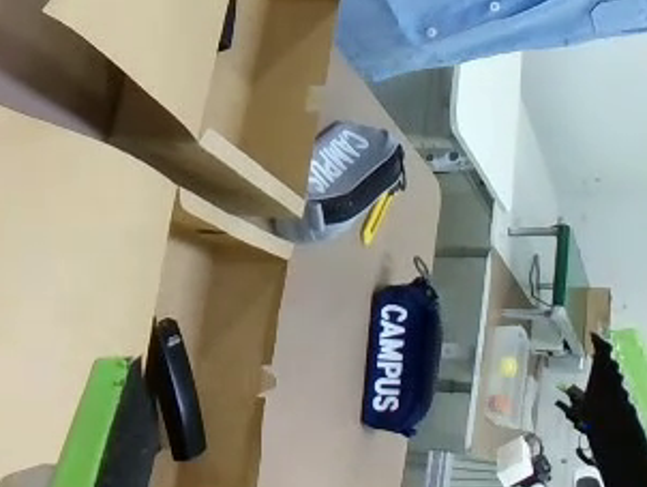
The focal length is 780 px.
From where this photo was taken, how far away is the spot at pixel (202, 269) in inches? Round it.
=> That's 28 inches.
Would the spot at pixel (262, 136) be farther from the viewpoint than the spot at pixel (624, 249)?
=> no
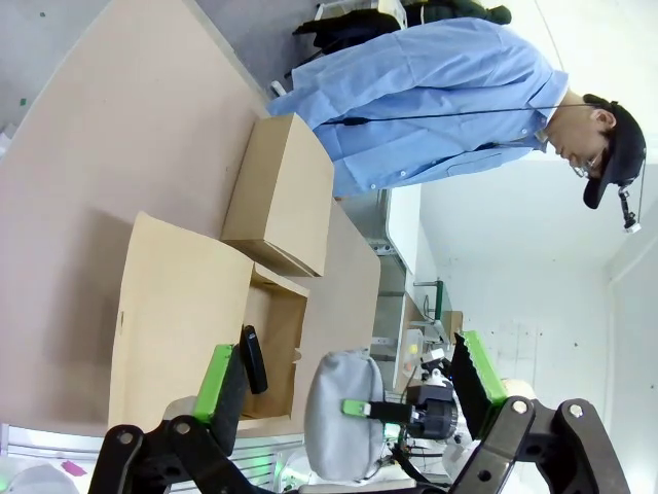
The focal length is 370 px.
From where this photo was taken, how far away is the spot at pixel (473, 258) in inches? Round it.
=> That's 141 inches.
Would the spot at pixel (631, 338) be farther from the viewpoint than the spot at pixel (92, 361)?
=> yes
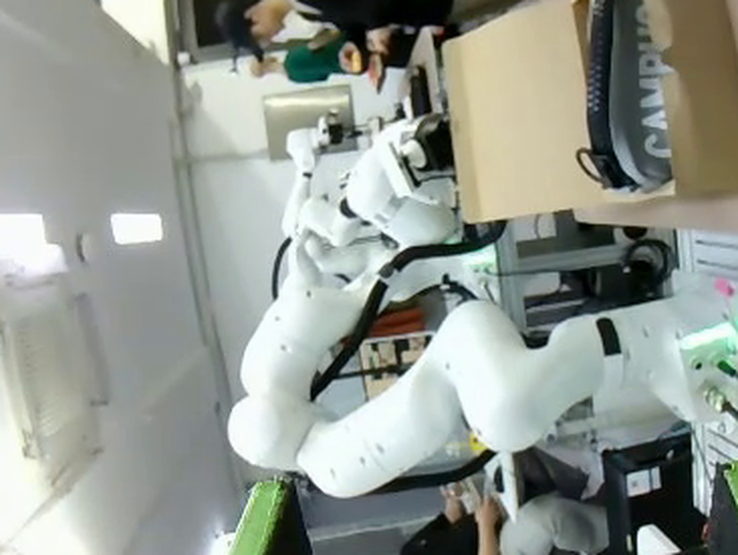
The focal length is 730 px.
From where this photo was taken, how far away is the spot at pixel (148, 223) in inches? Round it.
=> That's 202 inches.
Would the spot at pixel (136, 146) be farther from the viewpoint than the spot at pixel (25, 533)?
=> yes
